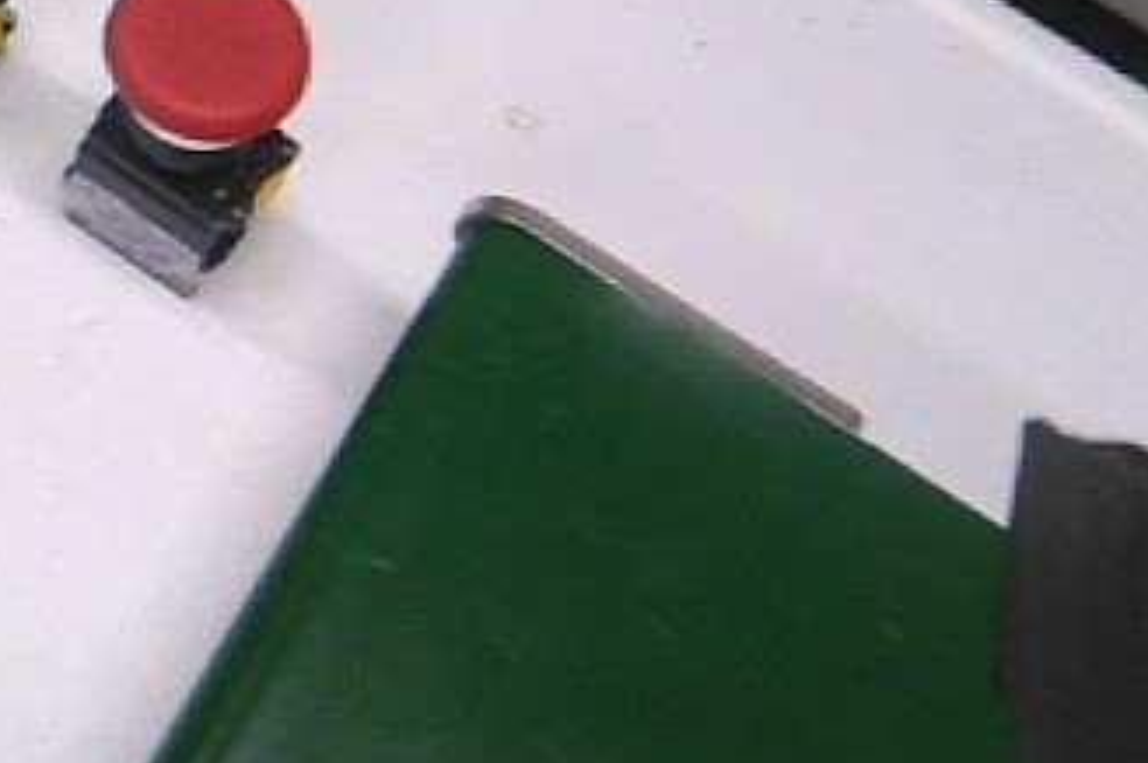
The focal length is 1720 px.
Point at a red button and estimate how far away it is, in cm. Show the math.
Pixel: (204, 40)
Opposite edges: (106, 50), (306, 50)
Apparent span = 306 − 106 = 200 px
True span ≈ 3.7 cm
Depth = focal length × true span / apparent span = 1720 × 3.7 / 200 = 31.8 cm
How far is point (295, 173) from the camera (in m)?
0.393
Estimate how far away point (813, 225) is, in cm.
42.5
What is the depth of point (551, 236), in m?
0.321
